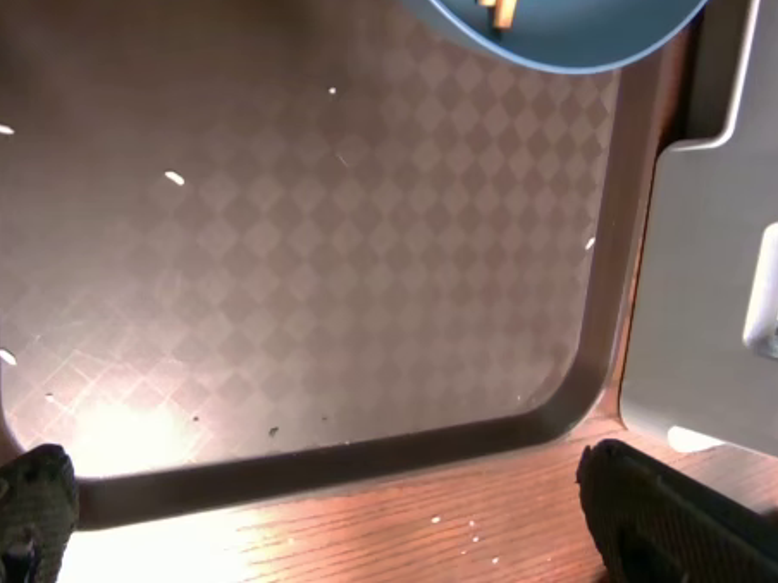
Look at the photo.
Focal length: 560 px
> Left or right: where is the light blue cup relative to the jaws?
right
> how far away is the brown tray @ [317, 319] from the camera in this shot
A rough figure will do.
23 cm
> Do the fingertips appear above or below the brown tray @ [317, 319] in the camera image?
below
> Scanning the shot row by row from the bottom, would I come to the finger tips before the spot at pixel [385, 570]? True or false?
false
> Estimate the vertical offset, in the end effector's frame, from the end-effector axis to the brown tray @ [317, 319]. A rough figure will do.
down 5 cm
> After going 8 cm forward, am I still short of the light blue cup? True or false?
true
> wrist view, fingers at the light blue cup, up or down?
up
